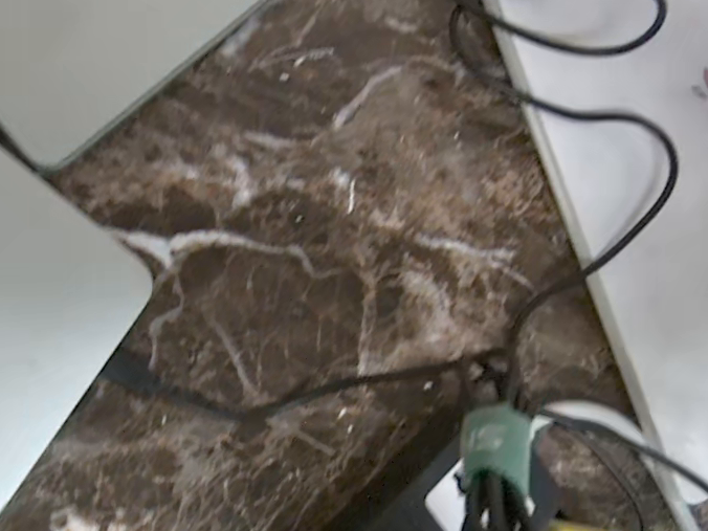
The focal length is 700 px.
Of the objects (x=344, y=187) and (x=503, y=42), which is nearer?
(x=344, y=187)

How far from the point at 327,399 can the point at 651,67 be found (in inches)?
8.22

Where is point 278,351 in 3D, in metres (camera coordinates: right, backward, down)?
(-0.031, -0.273, 0.032)

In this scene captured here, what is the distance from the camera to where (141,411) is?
24.7 centimetres

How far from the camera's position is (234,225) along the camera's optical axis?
0.903 feet

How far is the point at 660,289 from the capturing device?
0.330 metres

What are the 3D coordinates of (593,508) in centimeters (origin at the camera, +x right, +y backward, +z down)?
(10.2, -31.5, 10.1)

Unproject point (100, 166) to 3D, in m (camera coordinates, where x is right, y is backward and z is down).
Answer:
(-0.097, -0.259, -0.034)

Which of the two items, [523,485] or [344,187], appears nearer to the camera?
[523,485]

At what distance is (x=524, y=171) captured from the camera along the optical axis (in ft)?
1.096

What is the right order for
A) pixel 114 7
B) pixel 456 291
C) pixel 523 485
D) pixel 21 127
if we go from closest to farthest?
1. pixel 523 485
2. pixel 21 127
3. pixel 114 7
4. pixel 456 291

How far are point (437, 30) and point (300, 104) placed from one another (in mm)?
74

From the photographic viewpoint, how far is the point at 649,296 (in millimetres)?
327

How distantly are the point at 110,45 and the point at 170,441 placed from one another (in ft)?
0.451

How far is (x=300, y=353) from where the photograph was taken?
0.276 metres

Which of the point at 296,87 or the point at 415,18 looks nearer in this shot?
the point at 296,87

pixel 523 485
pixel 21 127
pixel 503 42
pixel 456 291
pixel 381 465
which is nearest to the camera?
pixel 523 485

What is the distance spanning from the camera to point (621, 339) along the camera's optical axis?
320 millimetres

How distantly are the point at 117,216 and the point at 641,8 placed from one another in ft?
0.835

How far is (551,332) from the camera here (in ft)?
1.062

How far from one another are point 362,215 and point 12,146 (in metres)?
0.138

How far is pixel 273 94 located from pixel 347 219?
5.6 cm

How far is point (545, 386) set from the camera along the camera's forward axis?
0.317 meters
